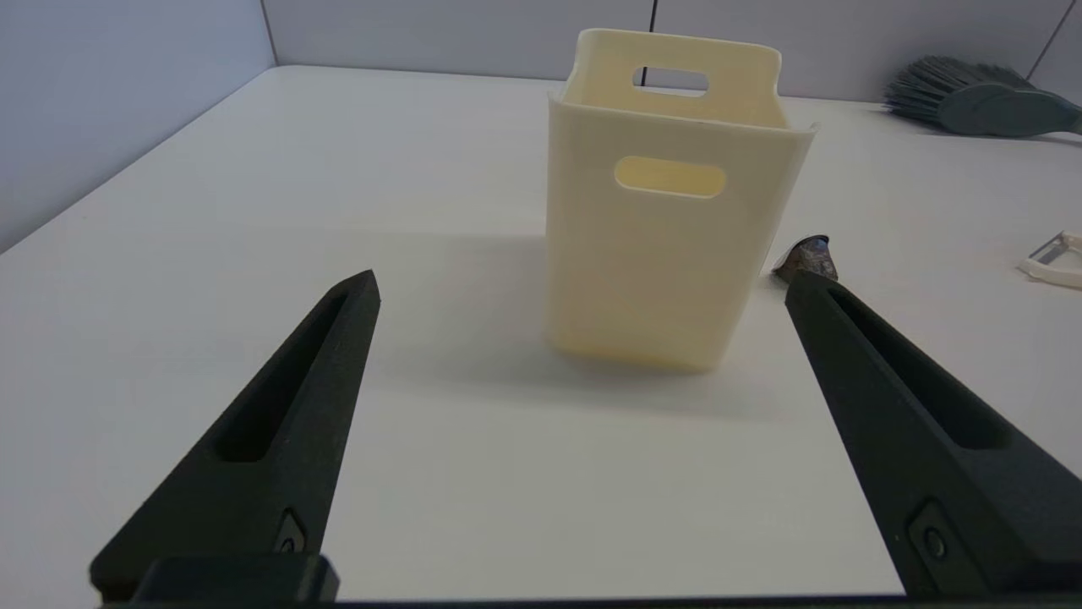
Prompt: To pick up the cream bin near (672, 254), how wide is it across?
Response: 9.2 centimetres

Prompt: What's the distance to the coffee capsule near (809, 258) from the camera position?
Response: 30.9 centimetres

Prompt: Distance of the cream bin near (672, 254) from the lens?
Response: 22.7 centimetres

